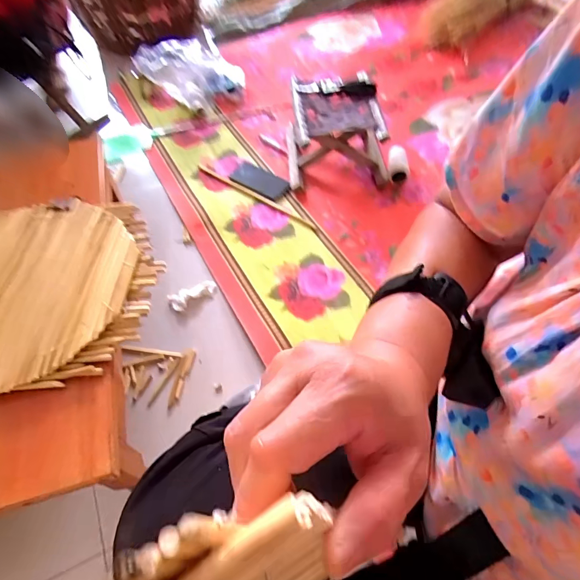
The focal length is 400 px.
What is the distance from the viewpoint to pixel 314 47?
4.700ft

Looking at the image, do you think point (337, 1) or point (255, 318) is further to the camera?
point (337, 1)

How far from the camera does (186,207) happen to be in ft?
3.393

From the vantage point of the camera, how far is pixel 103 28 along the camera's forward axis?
1.412 m

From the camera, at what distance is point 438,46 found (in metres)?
1.350

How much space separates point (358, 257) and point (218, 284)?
0.329m

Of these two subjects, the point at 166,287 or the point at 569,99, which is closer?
the point at 569,99

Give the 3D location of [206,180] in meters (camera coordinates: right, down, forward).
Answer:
(-0.229, -0.299, 1.070)

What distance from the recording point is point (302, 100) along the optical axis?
0.982m

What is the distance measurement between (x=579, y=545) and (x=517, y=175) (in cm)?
21.0

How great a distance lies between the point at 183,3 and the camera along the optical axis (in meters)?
1.396

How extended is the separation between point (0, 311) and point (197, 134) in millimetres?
790

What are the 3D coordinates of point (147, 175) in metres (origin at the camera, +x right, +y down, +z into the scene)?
(-0.395, -0.317, 1.087)

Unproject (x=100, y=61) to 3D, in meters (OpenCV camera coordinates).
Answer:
(-0.712, -0.858, 1.466)

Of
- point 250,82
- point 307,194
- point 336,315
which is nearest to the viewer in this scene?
point 336,315

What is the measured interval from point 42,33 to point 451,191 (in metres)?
1.102

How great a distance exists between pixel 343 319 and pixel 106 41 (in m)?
1.425

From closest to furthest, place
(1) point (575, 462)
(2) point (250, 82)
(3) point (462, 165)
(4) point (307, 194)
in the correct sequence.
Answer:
1. (1) point (575, 462)
2. (3) point (462, 165)
3. (4) point (307, 194)
4. (2) point (250, 82)

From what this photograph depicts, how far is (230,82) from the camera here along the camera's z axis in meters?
1.235

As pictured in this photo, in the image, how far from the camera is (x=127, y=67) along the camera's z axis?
4.317 feet

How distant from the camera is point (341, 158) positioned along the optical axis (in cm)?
103.0

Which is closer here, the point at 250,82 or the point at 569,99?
the point at 569,99

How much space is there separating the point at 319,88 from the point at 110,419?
0.909 meters
